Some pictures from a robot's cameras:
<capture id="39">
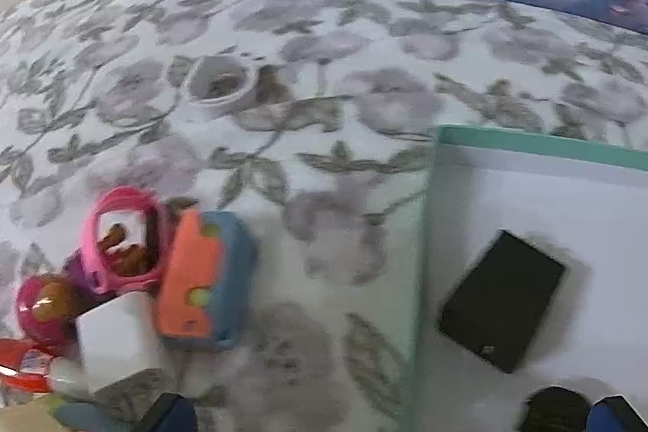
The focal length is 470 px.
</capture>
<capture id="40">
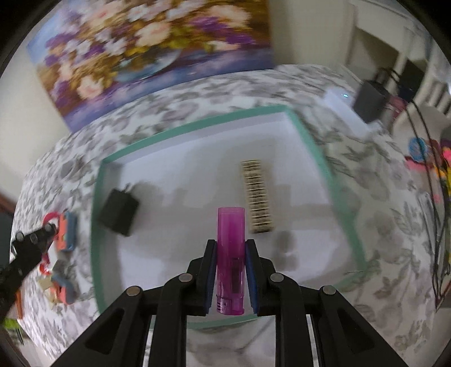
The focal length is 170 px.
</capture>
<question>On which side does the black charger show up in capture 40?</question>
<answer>left</answer>
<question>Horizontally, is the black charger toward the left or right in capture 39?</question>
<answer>right</answer>
